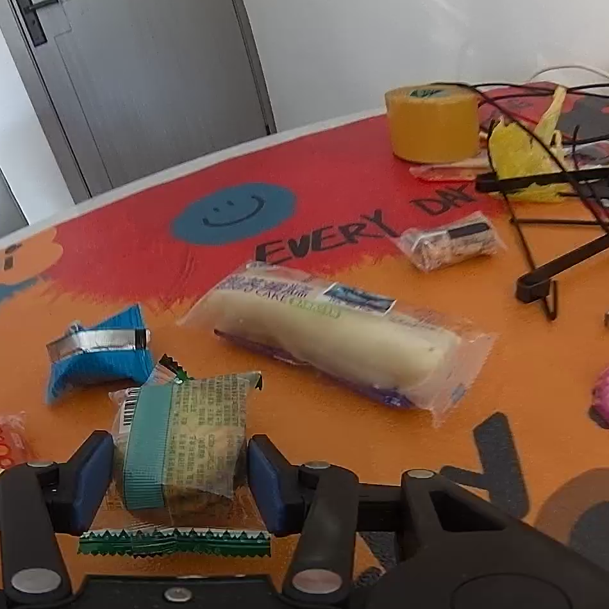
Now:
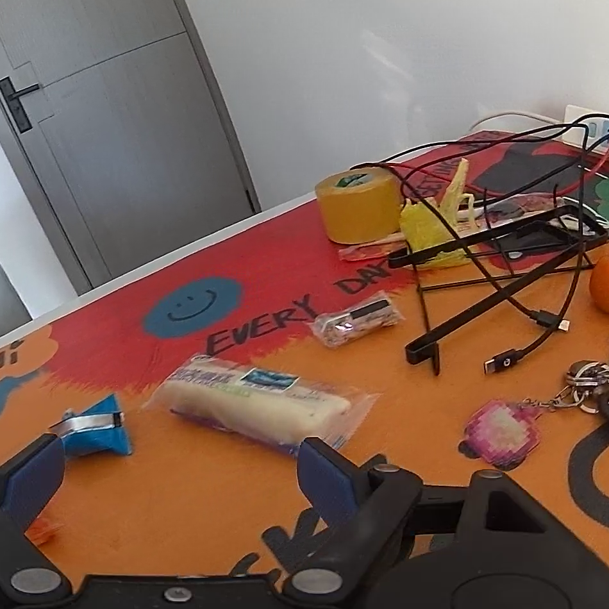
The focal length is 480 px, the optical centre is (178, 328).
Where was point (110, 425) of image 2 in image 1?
[131, 346]
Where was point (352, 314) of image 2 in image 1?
[449, 233]
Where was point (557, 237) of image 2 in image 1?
out of view
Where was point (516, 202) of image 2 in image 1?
[603, 149]
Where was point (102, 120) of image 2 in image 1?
[121, 39]
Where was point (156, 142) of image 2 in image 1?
[176, 66]
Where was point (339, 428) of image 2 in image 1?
[458, 372]
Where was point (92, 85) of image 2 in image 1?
[114, 3]
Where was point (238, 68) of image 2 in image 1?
out of view
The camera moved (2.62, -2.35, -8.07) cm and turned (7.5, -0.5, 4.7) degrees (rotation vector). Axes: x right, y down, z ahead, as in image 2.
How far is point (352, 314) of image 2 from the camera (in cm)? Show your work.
Match in image 1: (449, 233)
Lens distortion: too large to triangulate
Depth by eye: about 30.6 cm
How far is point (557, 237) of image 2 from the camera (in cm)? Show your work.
Match in image 1: out of view, so can't triangulate
Depth by eye: about 30.0 cm
